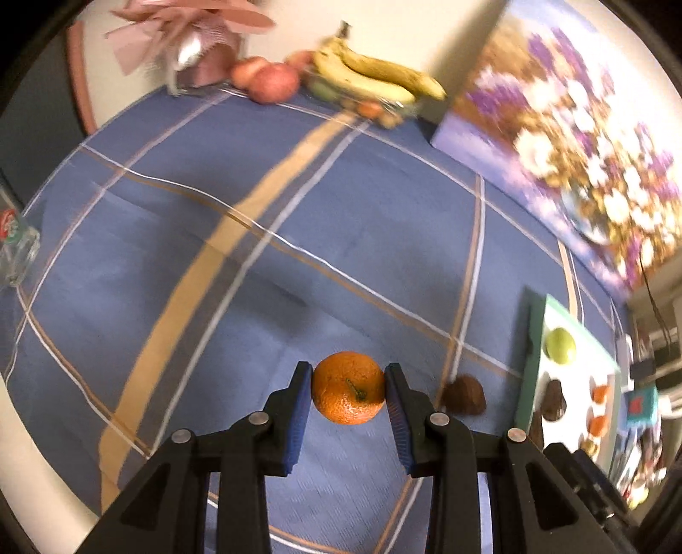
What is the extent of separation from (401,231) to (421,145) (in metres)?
0.194

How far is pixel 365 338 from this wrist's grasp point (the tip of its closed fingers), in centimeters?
7.6

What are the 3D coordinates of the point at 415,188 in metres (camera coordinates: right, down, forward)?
(0.084, -0.133, 0.286)

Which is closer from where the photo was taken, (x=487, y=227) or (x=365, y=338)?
(x=365, y=338)

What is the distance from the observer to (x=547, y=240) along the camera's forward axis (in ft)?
1.108

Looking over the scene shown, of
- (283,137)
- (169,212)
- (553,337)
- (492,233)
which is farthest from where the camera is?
(492,233)

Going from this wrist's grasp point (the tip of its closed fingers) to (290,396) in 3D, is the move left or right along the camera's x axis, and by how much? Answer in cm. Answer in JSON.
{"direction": "left", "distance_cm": 2.0}

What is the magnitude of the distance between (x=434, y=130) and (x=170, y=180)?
41.9cm

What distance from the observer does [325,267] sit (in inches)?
8.66

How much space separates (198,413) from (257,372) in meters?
0.056

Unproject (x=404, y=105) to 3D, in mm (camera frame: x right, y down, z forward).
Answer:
(86, -283, 297)

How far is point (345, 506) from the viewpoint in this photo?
151 mm

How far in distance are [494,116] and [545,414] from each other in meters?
0.401

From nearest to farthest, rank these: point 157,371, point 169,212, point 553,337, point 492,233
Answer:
1. point 157,371
2. point 169,212
3. point 553,337
4. point 492,233

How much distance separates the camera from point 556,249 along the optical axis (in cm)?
33.8

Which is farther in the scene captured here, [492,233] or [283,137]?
[492,233]

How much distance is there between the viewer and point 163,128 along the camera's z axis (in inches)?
9.65

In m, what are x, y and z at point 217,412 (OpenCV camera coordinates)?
(-0.091, 0.080, 0.158)

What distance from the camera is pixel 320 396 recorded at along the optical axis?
0.367 ft

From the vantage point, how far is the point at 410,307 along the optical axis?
225mm

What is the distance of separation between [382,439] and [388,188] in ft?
0.828

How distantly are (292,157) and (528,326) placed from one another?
0.338 metres

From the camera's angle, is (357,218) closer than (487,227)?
Yes

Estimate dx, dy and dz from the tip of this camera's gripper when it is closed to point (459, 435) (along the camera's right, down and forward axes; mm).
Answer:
(35, 7, -63)

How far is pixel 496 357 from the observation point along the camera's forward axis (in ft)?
0.751

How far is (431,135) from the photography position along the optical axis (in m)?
0.362

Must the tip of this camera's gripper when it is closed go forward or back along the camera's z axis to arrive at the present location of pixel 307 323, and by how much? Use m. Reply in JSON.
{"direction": "forward", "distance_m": 0.068}
